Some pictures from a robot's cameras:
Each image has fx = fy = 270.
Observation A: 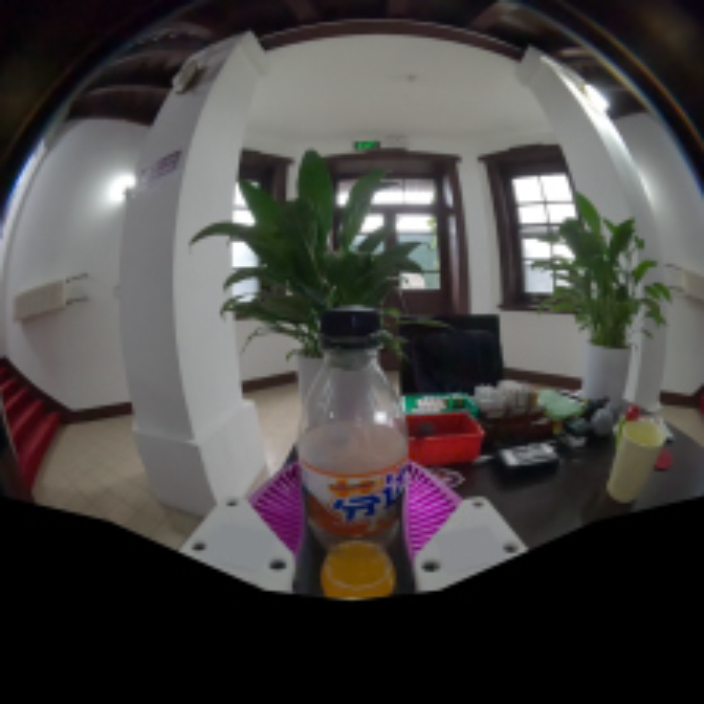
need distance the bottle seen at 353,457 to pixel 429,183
4.60 meters
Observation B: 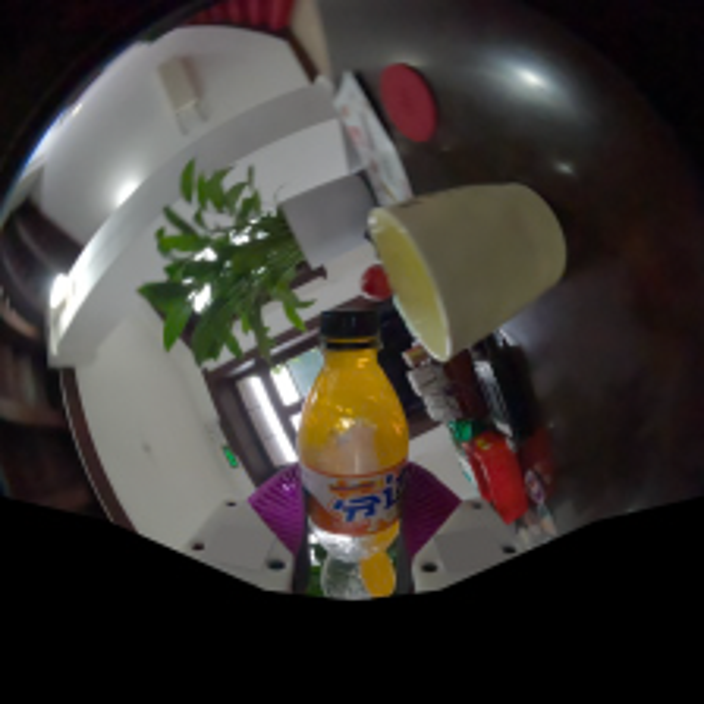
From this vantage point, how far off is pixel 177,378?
3.72 meters
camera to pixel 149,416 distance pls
2.76 meters
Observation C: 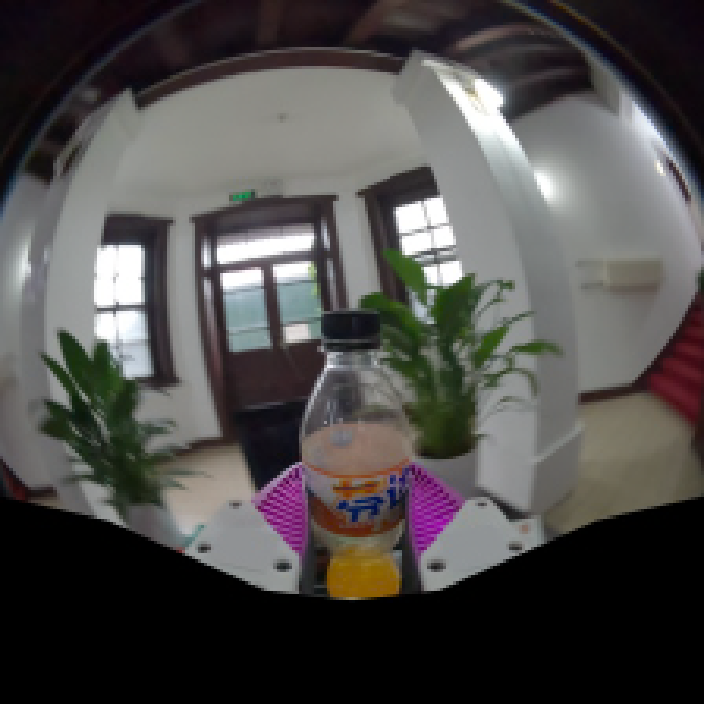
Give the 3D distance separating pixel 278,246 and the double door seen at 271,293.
0.78 meters
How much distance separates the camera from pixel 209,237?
3.62 meters
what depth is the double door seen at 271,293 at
4.08 meters
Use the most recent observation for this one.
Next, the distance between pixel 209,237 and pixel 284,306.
1.71 meters
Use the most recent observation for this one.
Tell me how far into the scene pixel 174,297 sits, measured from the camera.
3.37 meters
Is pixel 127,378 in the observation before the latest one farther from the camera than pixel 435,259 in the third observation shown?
No
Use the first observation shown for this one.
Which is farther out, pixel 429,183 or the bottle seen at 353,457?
Pixel 429,183
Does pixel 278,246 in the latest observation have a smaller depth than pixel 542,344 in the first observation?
No
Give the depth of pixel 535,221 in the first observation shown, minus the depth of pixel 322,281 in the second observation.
-1.18 meters
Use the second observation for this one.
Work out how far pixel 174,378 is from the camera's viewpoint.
3.64 meters
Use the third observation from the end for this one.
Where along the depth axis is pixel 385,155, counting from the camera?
3.34 meters
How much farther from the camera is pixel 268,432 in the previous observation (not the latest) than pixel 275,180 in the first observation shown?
0.75 meters
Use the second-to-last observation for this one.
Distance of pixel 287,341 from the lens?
4.03 meters
